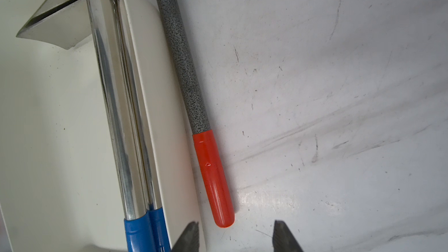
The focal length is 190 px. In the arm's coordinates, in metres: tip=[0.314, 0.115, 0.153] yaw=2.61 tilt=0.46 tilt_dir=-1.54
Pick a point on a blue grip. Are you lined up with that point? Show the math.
Blue grip: pixel (139, 235)
Going straight down, the gripper lands at: (267, 159)
Offset right in the picture ≈ -0.128 m
Offset up in the picture ≈ -0.073 m
Picture right, in the arm's axes = (cos(yaw), sin(yaw)) = (cos(2.61), sin(2.61)) = (-0.862, 0.507)
Picture up, in the arm's axes = (-sin(yaw), cos(yaw)) = (-0.507, -0.862)
Move = offset right × picture right + offset up × picture up = -0.128 × (-0.862, 0.507) + (-0.073) × (-0.507, -0.862) = (0.147, -0.002) m
New position = tip + move = (0.314, 0.115) + (0.147, -0.002) = (0.461, 0.113) m
Distance to move = √(0.147² + (-0.002)²) = 0.147 m
Lined up (within 0.02 m)? 0.147 ≥ 0.02, so no
